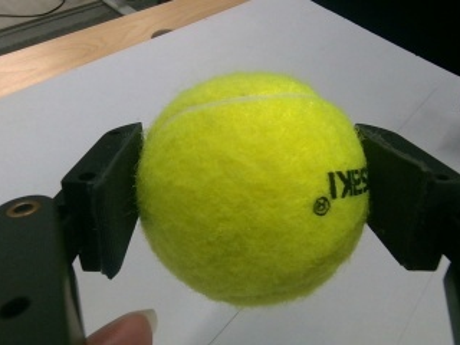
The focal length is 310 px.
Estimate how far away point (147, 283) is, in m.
0.21
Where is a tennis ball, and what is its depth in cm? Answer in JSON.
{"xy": [253, 194], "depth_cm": 7.5}
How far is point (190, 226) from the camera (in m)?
0.08
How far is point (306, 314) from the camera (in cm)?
21.7
